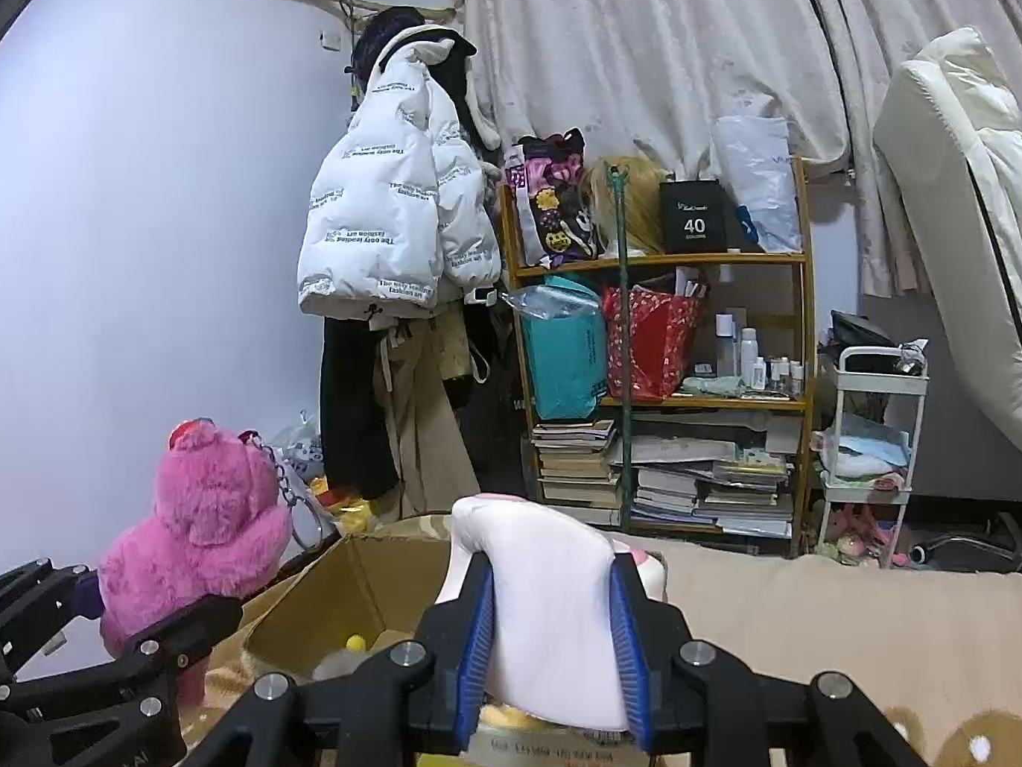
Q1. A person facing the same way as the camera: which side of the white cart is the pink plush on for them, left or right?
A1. left

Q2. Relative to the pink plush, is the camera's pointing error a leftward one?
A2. no

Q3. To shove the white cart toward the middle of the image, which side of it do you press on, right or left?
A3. right

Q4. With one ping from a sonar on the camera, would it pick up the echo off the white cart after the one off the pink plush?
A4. yes

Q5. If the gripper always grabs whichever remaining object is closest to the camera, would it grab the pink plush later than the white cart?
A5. no

